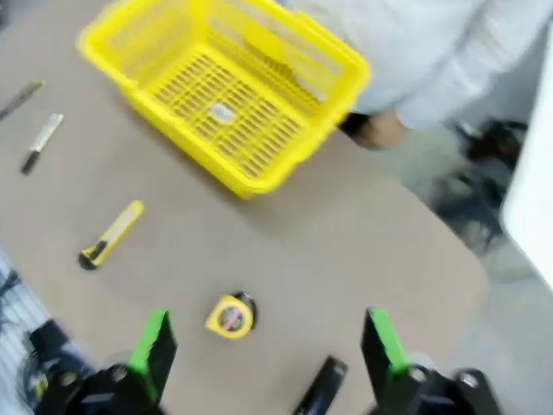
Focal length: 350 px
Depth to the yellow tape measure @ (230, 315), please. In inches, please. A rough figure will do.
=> 20 in
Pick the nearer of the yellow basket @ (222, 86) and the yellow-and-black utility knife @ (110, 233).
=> the yellow-and-black utility knife
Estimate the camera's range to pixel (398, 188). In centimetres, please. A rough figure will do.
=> 62 cm
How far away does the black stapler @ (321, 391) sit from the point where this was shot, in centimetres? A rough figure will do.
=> 47 cm
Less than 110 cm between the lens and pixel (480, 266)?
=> yes
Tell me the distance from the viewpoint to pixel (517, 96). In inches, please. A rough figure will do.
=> 65 in
